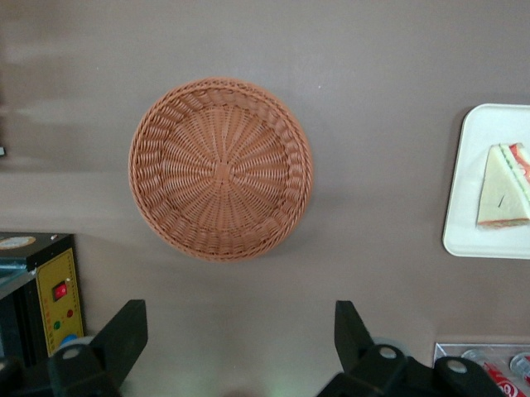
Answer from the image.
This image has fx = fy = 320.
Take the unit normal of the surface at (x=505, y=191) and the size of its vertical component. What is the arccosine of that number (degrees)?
88
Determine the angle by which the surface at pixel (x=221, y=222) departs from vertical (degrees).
85
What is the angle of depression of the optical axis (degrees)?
78
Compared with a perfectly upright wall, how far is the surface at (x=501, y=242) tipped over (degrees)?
88
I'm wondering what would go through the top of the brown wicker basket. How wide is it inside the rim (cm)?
27.5
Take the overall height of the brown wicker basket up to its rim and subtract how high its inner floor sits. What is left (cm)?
4.4
